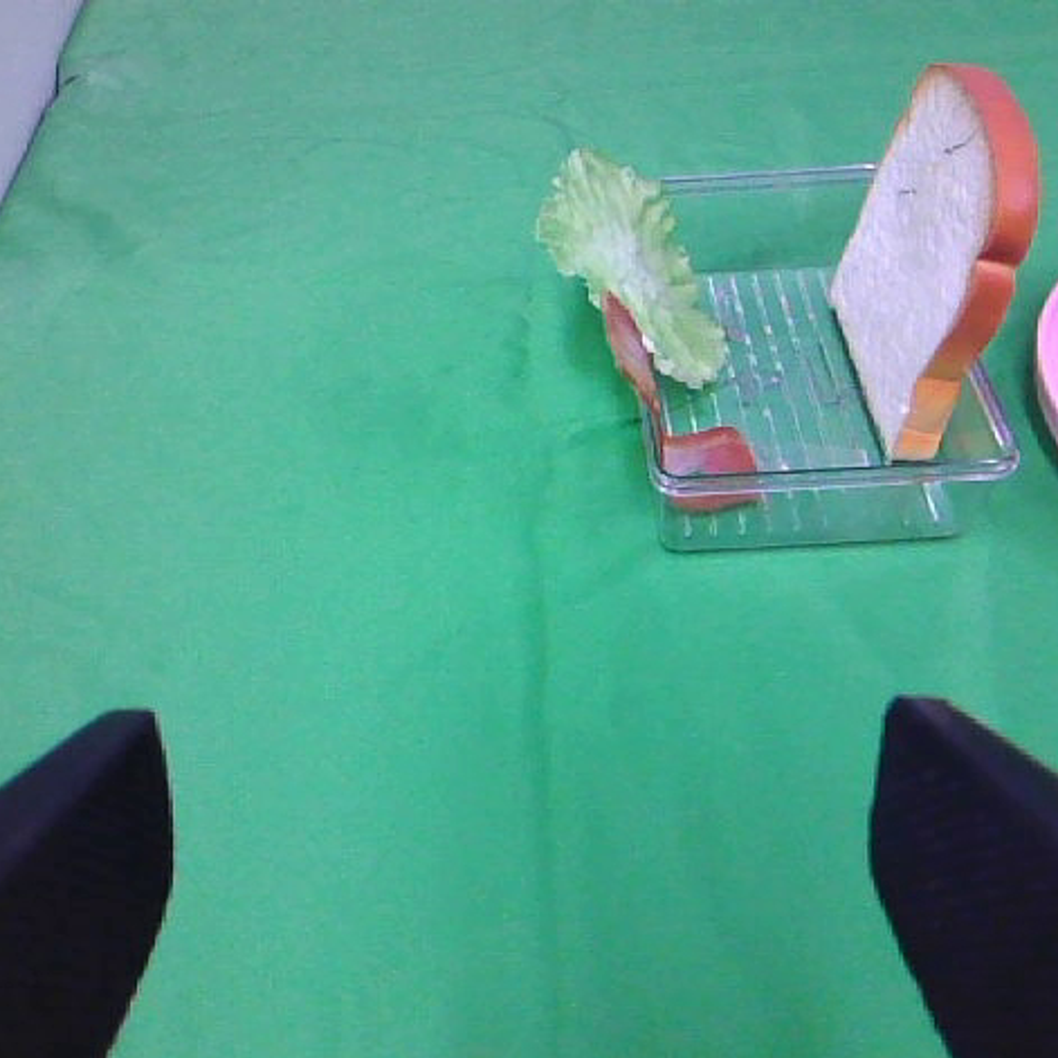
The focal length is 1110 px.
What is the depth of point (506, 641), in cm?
41.7
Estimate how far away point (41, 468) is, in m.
0.484
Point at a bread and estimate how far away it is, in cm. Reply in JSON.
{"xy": [922, 286], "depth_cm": 43.1}
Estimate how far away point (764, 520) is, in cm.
43.0
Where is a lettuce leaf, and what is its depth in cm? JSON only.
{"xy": [603, 225], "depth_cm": 47.4}
